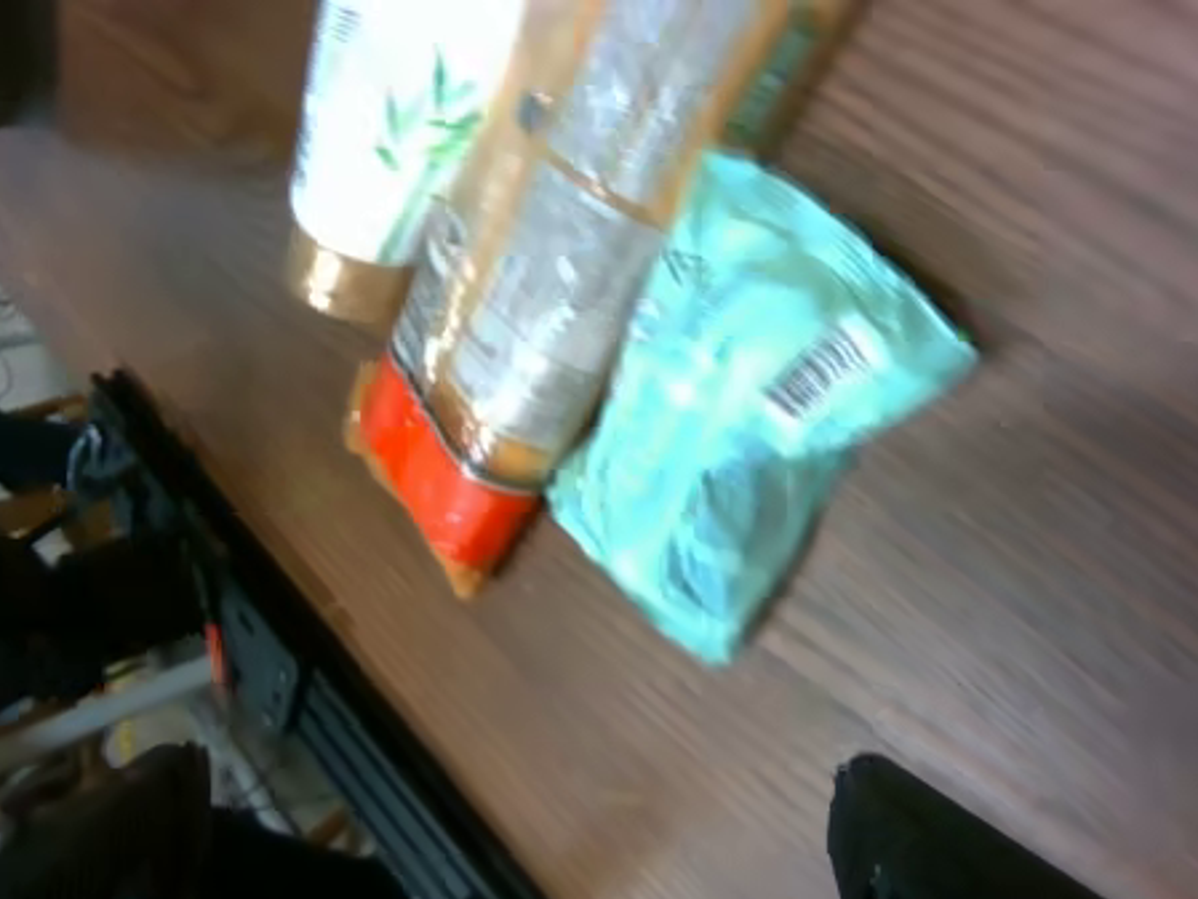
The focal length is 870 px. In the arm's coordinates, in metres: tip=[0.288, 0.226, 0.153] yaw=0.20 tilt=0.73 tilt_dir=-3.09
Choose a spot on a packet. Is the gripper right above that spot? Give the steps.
Packet: pixel (788, 350)
Going straight down, the gripper lands at: (971, 459)
Error right in the image ≈ -0.036 m
Error up in the image ≈ 0.026 m
Image right, in the arm's axes = (cos(yaw), sin(yaw)) = (cos(0.20), sin(0.20)) = (0.980, 0.199)
Image up, in the arm's axes = (-sin(yaw), cos(yaw)) = (-0.199, 0.980)
Move = error right × image right + error up × image up = -0.036 × (0.980, 0.199) + 0.026 × (-0.199, 0.980) = (-0.040, 0.018) m
Target = tip + move = (0.288, 0.226) + (-0.040, 0.018) = (0.248, 0.244) m
Length of the move = √((-0.040)² + 0.018²) = 0.044 m
Lined up (within 0.02 m)? 0.044 ≥ 0.02, so no
